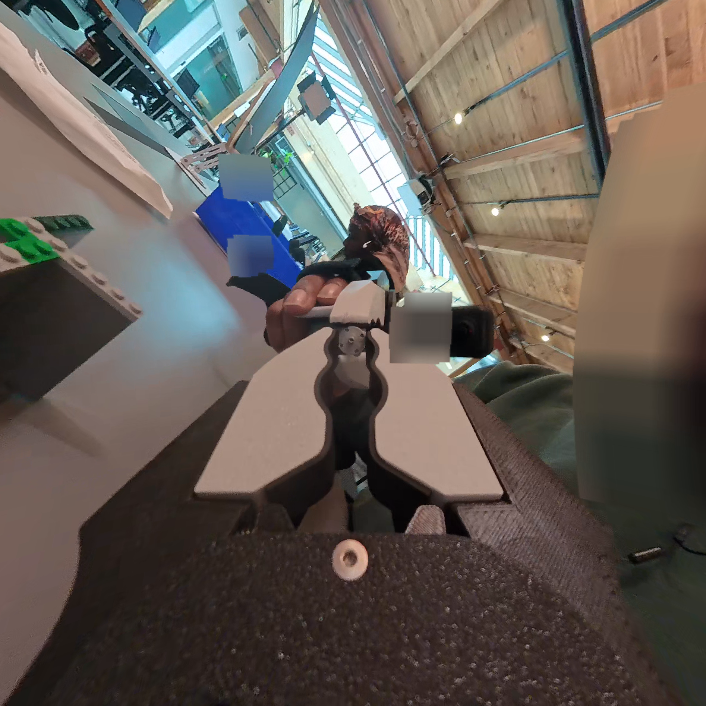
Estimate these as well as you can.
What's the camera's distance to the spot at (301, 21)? Its depth is about 4.7 m.
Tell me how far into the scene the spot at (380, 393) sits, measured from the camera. Somewhere near 0.1 m.
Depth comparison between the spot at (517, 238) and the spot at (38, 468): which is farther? The spot at (517, 238) is the farther one.
